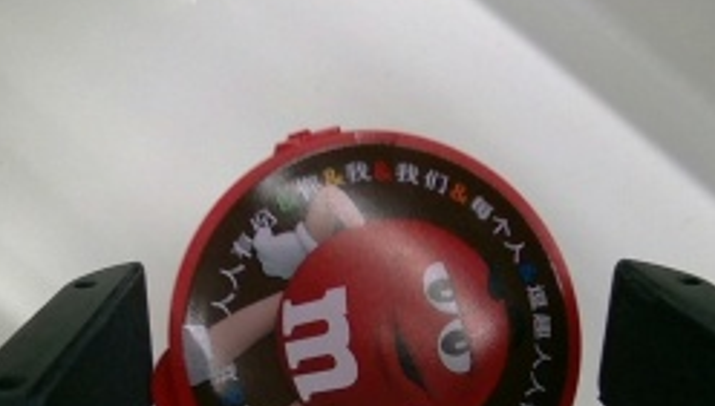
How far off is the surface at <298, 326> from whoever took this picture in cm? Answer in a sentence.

The depth is 9.2cm.

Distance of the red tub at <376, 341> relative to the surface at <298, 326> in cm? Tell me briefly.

Roughly 1.2cm in a straight line.

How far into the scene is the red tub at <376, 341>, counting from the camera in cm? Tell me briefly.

9.3cm, roughly.

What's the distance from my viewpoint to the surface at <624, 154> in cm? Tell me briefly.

20.1cm or so.

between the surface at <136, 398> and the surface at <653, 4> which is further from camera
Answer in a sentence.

The surface at <653, 4> is more distant.

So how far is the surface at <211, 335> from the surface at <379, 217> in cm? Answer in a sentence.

It comes to 3.1cm.

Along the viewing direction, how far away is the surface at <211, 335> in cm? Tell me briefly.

About 8.9cm.

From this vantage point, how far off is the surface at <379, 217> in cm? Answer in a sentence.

The surface at <379, 217> sits about 9.8cm away.

